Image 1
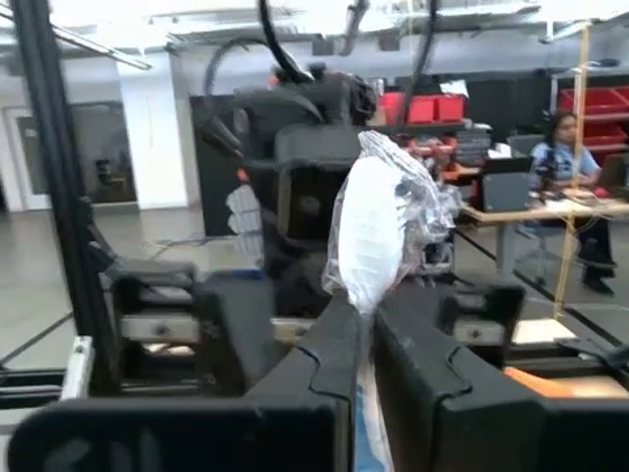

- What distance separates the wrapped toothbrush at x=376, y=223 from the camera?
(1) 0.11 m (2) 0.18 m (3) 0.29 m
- 1
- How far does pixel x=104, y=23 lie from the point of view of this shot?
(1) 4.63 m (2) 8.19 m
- 1
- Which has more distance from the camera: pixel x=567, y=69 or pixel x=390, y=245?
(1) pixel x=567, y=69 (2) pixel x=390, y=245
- 1
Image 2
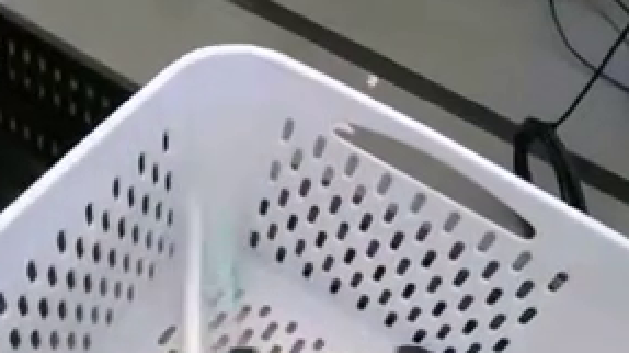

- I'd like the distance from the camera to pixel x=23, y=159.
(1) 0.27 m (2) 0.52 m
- 1
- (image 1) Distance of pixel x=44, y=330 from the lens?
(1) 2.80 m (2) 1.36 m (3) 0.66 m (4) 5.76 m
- 1
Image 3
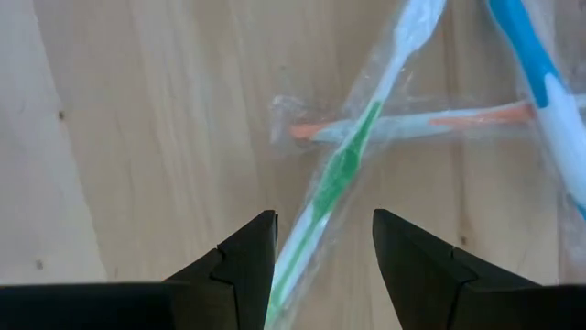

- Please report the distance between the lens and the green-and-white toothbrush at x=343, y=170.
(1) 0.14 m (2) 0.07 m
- 1
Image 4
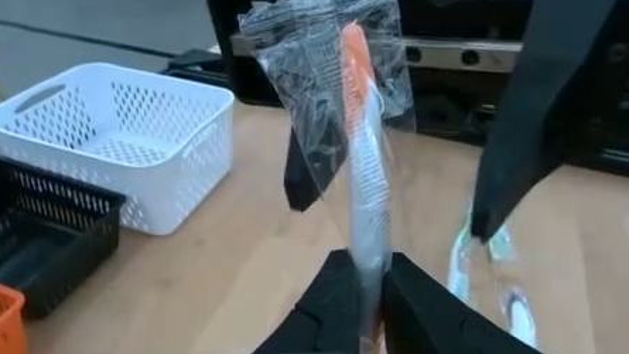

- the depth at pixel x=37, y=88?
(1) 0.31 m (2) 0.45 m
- 2
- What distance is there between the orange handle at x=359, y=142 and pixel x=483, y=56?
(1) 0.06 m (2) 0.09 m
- 2
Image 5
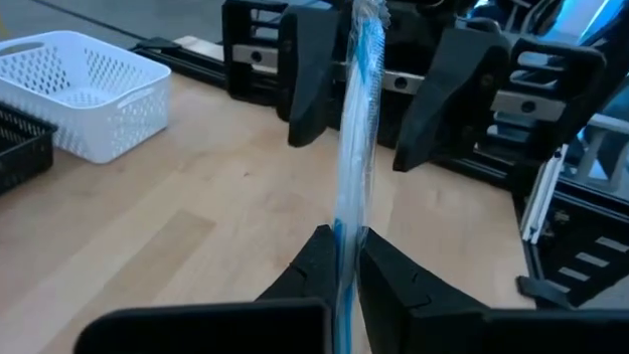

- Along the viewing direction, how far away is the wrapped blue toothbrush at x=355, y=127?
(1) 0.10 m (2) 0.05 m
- 1
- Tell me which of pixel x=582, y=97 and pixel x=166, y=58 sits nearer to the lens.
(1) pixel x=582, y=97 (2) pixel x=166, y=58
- 1
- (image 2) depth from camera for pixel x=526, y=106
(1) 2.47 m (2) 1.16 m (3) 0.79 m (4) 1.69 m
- 4
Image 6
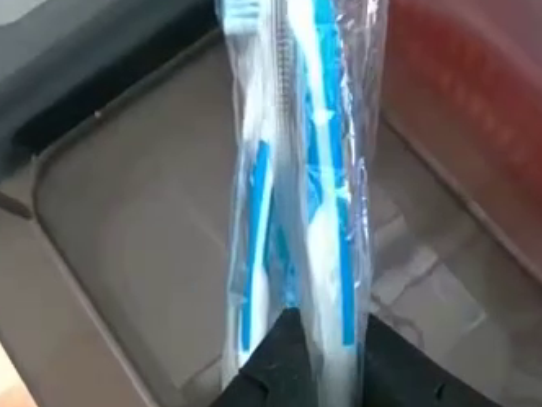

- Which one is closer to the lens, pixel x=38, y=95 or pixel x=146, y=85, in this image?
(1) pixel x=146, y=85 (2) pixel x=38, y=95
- 2
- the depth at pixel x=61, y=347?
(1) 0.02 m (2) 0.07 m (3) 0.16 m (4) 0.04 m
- 3
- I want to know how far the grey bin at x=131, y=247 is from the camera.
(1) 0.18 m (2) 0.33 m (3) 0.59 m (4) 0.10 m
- 1
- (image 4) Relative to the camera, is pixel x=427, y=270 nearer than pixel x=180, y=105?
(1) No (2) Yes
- 2
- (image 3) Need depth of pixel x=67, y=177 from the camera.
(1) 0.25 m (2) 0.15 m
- 2
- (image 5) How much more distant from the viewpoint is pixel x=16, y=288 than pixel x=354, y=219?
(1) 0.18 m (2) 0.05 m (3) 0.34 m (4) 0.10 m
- 1
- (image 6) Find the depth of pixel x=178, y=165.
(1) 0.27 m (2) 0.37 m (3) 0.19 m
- 3
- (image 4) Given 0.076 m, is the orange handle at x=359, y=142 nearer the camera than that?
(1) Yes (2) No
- 2
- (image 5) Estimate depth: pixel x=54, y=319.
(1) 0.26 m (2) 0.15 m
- 1
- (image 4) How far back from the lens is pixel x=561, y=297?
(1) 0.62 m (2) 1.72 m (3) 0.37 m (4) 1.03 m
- 3
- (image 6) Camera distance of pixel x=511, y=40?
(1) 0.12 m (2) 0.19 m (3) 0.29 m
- 1
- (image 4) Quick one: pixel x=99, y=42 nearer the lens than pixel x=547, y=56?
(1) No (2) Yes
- 1
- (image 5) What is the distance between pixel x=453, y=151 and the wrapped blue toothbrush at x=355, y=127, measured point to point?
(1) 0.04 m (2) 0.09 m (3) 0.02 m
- 2
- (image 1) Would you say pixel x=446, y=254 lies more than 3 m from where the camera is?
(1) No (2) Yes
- 1
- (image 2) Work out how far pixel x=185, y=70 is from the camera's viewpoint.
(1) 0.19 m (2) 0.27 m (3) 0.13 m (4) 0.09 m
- 1
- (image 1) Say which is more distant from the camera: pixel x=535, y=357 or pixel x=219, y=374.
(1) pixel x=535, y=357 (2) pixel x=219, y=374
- 1
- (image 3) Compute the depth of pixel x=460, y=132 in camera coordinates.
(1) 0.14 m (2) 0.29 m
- 1
